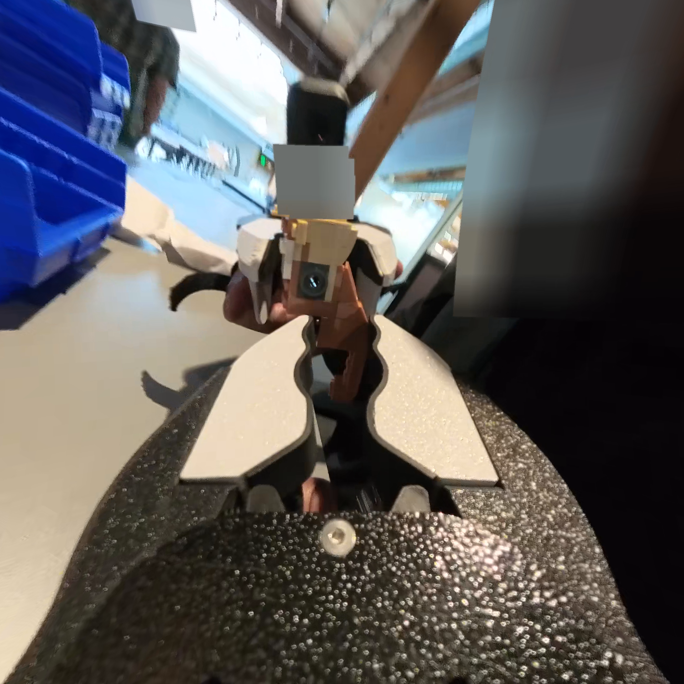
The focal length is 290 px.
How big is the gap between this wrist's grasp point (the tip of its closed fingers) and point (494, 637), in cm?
11.8

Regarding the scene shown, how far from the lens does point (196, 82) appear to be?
4.68 metres

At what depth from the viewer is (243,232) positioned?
0.509ft

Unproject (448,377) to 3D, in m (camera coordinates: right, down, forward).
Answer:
(0.033, 0.011, 0.090)

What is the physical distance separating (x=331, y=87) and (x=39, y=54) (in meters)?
0.49

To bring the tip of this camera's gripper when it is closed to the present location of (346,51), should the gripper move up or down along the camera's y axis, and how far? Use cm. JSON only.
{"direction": "up", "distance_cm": 446.2}

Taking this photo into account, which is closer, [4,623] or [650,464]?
[4,623]

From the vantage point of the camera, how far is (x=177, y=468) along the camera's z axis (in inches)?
2.50

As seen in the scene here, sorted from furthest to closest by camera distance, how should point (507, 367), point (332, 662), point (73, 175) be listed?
point (73, 175), point (507, 367), point (332, 662)

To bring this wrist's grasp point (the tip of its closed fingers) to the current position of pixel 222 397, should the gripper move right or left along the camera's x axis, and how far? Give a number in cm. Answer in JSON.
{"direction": "left", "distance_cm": 3.3}

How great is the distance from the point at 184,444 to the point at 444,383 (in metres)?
0.07

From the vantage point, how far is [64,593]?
46 mm

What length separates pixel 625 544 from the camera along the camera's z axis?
0.15m

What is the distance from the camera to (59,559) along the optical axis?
0.382 feet

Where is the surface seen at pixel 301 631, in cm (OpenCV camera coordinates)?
(-0.6, 4.0, 4.0)

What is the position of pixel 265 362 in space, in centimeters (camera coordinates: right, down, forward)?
(-2.5, 0.7, 9.5)

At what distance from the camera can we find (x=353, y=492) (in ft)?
0.81

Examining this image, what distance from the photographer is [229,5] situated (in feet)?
13.69

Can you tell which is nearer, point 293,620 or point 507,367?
point 293,620

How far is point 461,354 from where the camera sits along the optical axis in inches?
11.56

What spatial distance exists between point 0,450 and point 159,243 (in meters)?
0.38

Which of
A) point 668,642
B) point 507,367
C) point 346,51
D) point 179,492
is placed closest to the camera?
point 179,492

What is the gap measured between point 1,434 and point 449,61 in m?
3.43

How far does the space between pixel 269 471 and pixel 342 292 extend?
85 millimetres

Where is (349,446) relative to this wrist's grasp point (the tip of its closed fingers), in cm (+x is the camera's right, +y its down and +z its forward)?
(0.9, 13.2, 19.1)

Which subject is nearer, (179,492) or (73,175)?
(179,492)

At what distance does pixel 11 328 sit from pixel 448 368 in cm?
27.0
